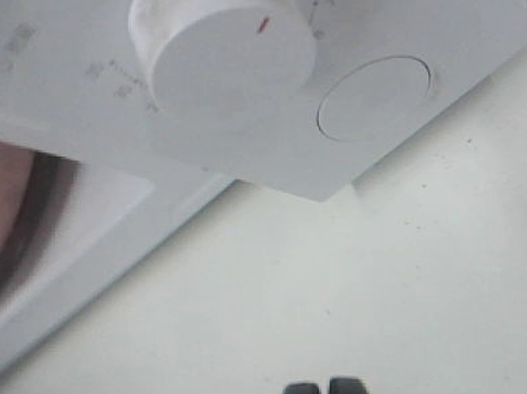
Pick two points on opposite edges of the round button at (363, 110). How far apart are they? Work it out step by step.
Real span ≈ 3.3 cm
Edges: (329, 137), (423, 64)
Span in the image = √((423 - 329)² + (137 - 64)²) = 119 px
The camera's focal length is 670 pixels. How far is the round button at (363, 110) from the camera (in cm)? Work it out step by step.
Distance from the camera = focal length × real span / span in the image = 670 × 3.3 / 119 = 18.6 cm
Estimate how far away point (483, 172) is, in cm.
22.0
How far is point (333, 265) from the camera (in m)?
0.25
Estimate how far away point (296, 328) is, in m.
0.25
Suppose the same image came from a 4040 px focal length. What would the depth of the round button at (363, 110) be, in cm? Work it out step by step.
Distance from the camera = focal length × real span / span in the image = 4040 × 3.3 / 119 = 112.0 cm
